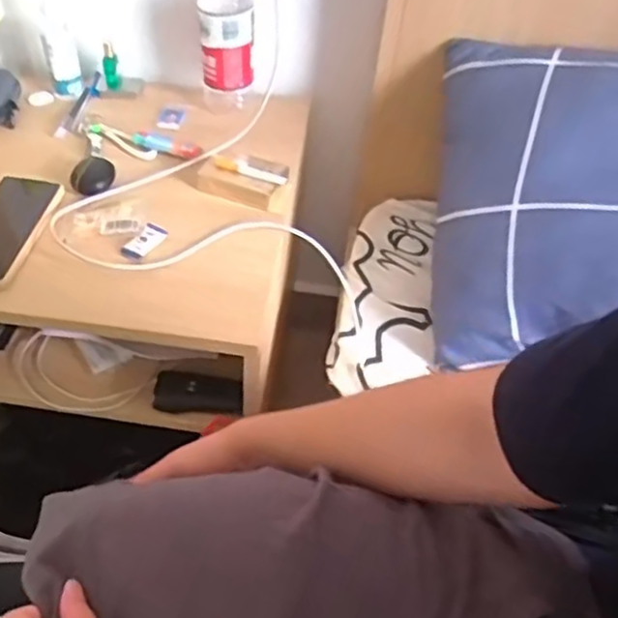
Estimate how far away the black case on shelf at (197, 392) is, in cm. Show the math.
Edge pixels: (153, 391), (242, 393)
Real size ~ 10.6 cm
Size in the image = sqrt((242 - 153)**2 + (393 - 391)**2) = 89 px
Focal length ~ 670 px
Depth = focal length * real size / size in the image = 670 * 10.6 / 89 = 79.8 cm
